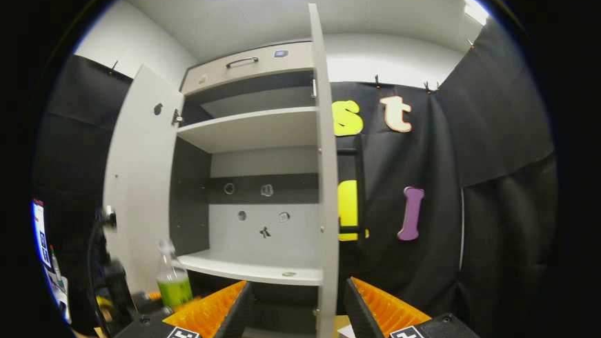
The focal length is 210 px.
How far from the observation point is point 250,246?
0.751m

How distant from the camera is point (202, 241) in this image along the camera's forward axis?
2.400 feet

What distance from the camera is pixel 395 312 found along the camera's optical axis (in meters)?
0.078

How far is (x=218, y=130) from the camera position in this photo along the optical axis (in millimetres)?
625

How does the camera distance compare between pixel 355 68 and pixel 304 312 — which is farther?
pixel 355 68

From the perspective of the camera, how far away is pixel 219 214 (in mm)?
802

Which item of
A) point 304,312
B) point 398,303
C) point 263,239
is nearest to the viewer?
point 398,303

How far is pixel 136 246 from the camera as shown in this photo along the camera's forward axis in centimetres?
39.0

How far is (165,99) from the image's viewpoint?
0.539 meters

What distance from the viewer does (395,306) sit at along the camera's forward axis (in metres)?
0.084

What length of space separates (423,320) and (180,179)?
75.7 centimetres

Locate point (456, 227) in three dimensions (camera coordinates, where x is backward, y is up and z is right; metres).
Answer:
(-0.819, -0.290, 0.837)

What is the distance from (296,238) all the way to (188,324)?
2.289 feet

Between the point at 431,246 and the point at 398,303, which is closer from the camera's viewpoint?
the point at 398,303

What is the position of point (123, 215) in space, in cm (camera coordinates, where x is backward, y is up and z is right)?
(-36.6, -10.0, -45.3)

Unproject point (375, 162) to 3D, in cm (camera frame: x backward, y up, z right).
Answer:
(-93.5, 4.7, 34.9)

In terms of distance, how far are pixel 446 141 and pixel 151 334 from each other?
1293 mm

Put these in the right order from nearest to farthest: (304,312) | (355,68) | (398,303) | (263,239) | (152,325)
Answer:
(152,325), (398,303), (304,312), (263,239), (355,68)

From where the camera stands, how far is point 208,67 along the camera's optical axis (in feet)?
2.099

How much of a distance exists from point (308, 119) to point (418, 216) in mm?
730

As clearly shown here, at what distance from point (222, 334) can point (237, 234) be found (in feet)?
2.522

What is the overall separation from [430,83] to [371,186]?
1.009 m

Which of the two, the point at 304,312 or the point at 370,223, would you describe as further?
the point at 370,223
